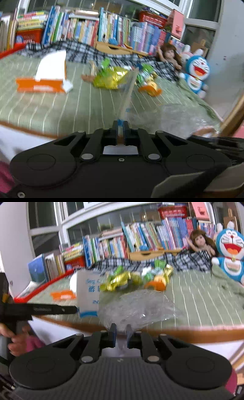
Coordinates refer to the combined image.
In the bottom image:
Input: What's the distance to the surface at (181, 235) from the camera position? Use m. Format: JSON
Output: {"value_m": 0.603}
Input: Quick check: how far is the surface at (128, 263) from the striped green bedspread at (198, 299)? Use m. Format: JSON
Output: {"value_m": 0.594}
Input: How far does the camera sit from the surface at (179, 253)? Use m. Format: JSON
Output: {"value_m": 0.632}
